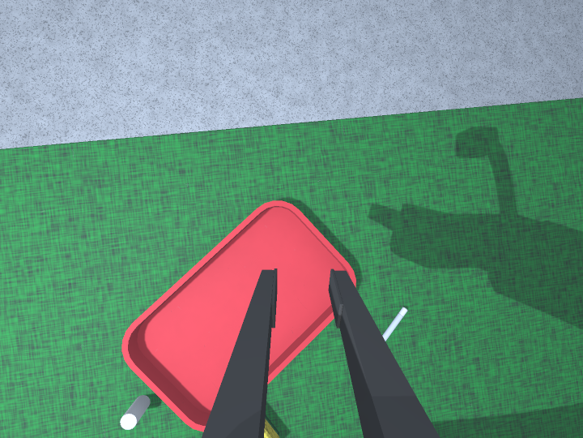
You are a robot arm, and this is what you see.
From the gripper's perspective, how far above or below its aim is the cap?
Down: 249 mm
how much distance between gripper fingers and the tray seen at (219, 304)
Approximately 229 mm
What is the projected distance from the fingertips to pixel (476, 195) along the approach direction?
Approximately 227 mm
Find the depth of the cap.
Approximately 287 mm
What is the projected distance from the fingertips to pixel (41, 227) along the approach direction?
Approximately 169 mm
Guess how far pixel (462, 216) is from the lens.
Approximately 356 mm
